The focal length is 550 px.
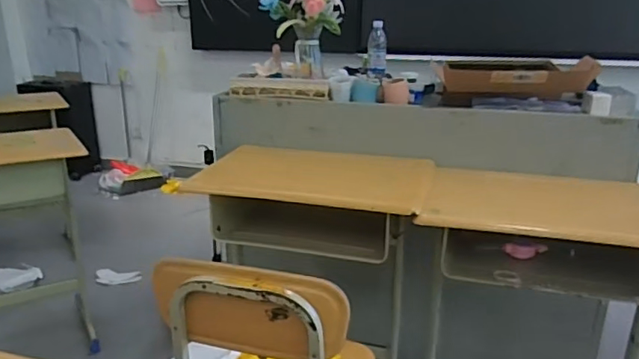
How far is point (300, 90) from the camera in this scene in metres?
1.673

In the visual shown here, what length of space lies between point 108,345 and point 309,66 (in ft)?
3.986

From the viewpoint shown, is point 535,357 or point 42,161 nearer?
point 535,357

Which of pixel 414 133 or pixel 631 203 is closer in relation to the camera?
pixel 631 203

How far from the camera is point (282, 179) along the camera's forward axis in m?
1.399

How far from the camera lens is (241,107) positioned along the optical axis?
1.706m

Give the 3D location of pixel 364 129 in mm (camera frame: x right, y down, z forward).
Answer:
(129, -142, 1601)

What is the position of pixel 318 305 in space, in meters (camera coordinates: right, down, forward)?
(-0.002, 0.197, 0.846)

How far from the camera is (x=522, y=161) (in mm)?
1505

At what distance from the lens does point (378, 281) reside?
5.676ft

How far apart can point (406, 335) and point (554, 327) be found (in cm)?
42.6

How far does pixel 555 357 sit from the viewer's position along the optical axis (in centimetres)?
161.6

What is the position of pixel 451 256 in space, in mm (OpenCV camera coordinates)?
(350, 204, 1452)

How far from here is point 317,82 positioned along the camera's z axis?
1665mm

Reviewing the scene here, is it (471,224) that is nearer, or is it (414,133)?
(471,224)

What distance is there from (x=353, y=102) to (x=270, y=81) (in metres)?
0.273

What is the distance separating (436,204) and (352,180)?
22.6cm

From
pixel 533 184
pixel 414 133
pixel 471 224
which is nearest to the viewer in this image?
pixel 471 224

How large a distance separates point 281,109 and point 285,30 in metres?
0.254

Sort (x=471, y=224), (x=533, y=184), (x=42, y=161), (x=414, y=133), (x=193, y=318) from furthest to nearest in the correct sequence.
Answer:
(x=42, y=161) > (x=414, y=133) > (x=533, y=184) > (x=471, y=224) > (x=193, y=318)

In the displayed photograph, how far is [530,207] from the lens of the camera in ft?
4.144

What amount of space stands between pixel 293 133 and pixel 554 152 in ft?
2.391

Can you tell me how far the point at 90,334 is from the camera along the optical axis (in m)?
1.951
